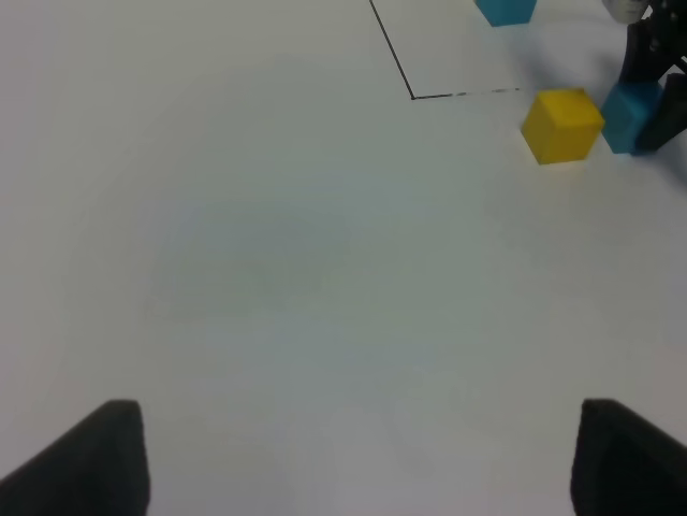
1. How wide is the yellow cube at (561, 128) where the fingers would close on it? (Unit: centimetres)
6.1 centimetres
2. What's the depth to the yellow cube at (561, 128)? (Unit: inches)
18.9 inches
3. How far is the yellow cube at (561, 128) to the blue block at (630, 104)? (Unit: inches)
2.3 inches
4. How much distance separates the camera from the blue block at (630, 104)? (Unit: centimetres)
49.0 centimetres
